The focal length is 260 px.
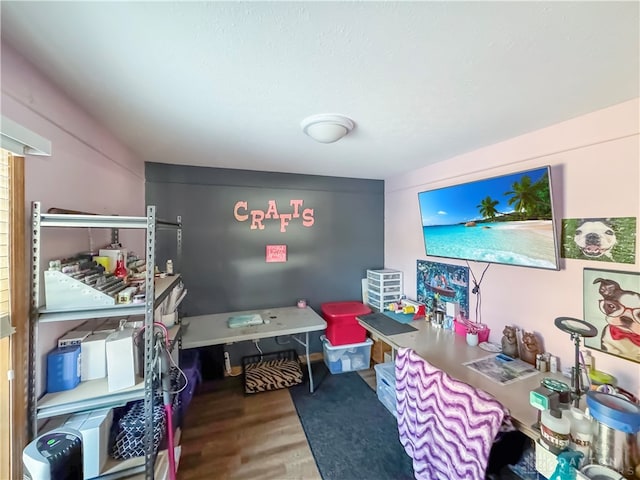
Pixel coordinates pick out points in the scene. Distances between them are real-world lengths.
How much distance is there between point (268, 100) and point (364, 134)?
72 cm

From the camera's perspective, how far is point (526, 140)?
1718 mm

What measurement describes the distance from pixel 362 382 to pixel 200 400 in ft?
5.09

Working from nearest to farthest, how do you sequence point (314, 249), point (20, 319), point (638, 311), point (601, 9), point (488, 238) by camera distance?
1. point (601, 9)
2. point (20, 319)
3. point (638, 311)
4. point (488, 238)
5. point (314, 249)

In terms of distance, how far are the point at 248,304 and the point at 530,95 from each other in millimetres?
2784

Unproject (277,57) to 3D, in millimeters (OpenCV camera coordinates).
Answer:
(-161, -692, 973)

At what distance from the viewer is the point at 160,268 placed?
252 centimetres

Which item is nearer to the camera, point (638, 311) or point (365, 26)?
point (365, 26)

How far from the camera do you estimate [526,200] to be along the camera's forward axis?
61.6 inches

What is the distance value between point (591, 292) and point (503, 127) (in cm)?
107

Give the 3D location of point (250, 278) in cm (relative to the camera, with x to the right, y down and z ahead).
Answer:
(-77, 43, 283)

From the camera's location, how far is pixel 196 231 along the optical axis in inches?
105

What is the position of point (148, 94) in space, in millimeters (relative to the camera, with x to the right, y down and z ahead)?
(-820, -696, 1228)

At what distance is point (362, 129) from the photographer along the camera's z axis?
1.66 meters

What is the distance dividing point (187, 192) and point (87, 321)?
1462mm

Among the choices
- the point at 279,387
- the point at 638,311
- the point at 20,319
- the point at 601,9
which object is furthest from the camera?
the point at 279,387

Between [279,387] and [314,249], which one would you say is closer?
[279,387]

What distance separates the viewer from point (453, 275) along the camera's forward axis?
2.31 meters

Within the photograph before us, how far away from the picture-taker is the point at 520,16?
79 cm

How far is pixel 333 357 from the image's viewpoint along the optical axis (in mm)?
2785

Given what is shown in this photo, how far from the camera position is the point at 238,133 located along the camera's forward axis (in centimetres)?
173

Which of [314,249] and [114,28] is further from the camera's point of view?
[314,249]

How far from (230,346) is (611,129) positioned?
132 inches
